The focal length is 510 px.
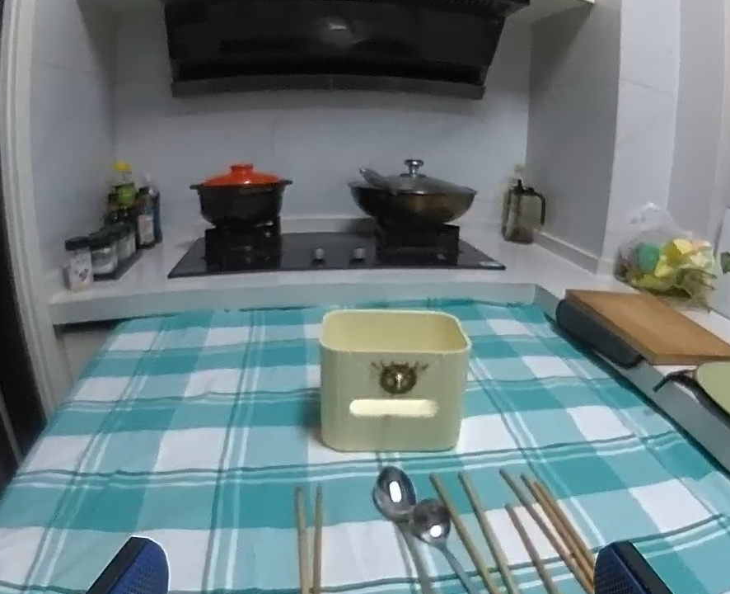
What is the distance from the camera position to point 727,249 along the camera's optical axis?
3.062 ft

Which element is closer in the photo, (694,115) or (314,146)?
(694,115)

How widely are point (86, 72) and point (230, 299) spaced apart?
29.24 inches

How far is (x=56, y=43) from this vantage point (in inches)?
33.91

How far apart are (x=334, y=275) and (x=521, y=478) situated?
2.068 ft

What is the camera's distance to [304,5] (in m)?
1.14

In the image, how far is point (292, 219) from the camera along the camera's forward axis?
151.2 cm

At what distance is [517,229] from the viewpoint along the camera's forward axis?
4.868 ft

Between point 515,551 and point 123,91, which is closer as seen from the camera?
point 515,551

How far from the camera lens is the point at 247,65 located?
4.133 ft

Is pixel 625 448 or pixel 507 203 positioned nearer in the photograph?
pixel 625 448

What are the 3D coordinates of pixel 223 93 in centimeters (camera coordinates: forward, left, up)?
(136.9, 40.5, 60.7)

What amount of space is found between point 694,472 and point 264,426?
1.755 ft

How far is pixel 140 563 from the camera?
8.8cm

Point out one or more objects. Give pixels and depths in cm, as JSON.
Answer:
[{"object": "cream square holder", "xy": [395, 381], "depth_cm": 51.7}, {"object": "wooden board", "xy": [649, 323], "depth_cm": 77.8}, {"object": "teal checked cloth", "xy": [185, 431], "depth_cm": 57.3}]

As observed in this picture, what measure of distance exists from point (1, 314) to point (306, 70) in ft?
3.15

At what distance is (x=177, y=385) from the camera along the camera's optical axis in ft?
2.24

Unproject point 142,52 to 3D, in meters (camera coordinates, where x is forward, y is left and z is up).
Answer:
(1.285, 0.643, 0.753)
